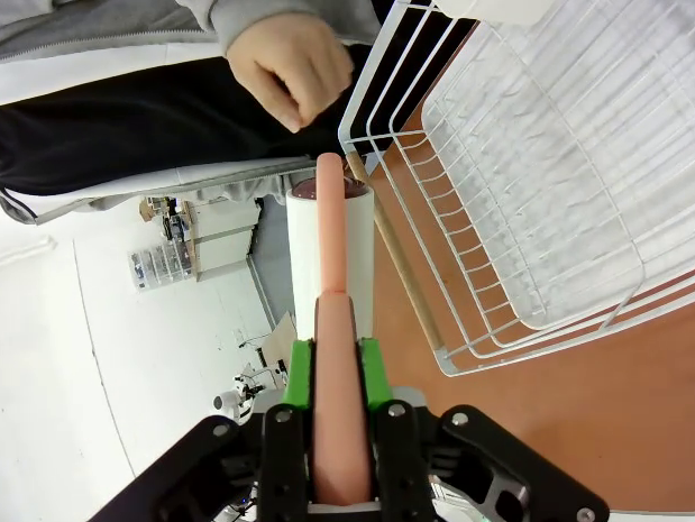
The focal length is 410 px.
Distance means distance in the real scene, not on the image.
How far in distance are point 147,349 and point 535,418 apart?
5.202 m

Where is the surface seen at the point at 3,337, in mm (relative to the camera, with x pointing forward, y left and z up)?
(3976, 4619, -1006)

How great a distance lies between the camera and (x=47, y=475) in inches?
143.51

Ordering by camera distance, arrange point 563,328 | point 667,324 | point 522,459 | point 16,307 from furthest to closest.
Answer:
point 16,307 > point 563,328 > point 667,324 > point 522,459

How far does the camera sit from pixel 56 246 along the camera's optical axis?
462.8cm

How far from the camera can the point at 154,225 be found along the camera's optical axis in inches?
205.37

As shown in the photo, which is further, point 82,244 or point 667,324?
point 82,244

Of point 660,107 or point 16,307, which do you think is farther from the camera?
point 16,307

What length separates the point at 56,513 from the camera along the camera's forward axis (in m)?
3.491

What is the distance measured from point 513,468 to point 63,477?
584.5cm

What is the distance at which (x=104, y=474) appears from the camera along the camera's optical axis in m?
3.987

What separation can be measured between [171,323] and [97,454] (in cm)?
204.7

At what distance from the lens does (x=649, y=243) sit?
29.4cm

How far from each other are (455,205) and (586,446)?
35.7 cm

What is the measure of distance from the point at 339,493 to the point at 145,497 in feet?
0.152

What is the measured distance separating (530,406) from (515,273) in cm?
18.6

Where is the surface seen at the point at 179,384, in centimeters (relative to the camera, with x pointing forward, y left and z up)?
(476.1, 217.0, -158.7)

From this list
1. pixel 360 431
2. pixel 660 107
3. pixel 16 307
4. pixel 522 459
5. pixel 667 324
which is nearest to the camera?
pixel 522 459

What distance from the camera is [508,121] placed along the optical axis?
40.7 centimetres

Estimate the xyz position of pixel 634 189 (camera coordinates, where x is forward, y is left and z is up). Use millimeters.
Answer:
(295, -257, 65)

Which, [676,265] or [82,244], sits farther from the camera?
[82,244]

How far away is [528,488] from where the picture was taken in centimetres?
7.3

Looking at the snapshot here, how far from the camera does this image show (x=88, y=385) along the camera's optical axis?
14.059 feet
